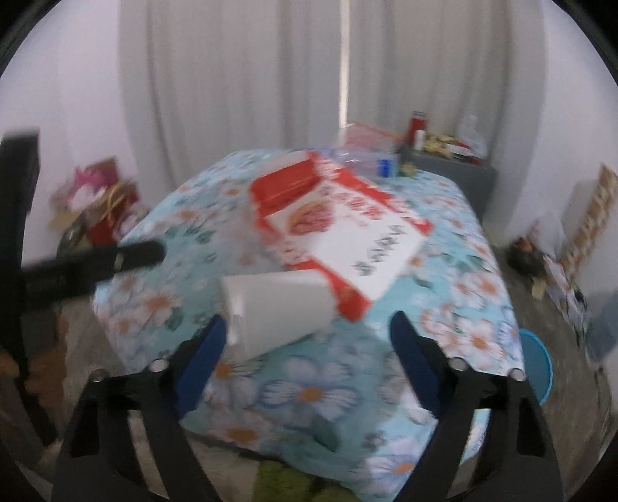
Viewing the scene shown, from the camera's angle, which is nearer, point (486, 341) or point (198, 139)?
point (486, 341)

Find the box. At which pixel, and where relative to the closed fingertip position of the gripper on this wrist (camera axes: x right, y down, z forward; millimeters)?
(340,231), offset (38, -65, 148)

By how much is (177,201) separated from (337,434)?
1.461 feet

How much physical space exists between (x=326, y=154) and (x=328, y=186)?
0.257ft

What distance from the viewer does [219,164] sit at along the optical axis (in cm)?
55.2

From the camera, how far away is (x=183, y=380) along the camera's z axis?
65 mm

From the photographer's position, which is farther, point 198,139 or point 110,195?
point 198,139

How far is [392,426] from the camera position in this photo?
0.456 ft

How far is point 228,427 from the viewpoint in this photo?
0.459 ft

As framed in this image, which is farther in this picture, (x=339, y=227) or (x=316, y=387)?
(x=339, y=227)

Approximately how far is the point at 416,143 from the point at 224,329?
1200mm

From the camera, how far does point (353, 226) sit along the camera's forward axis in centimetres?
27.7

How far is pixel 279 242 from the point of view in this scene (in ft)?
0.916

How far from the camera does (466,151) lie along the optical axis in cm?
95.5

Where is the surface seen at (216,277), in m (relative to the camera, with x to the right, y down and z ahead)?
(-0.105, 0.025, 0.260)

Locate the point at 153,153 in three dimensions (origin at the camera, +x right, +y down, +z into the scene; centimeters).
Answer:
(-90.9, -60.6, 110.1)

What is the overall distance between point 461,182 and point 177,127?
1.596m

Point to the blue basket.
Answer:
[534,366]

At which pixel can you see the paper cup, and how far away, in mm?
(274, 313), 164 mm

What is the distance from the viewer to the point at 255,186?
11.50 inches
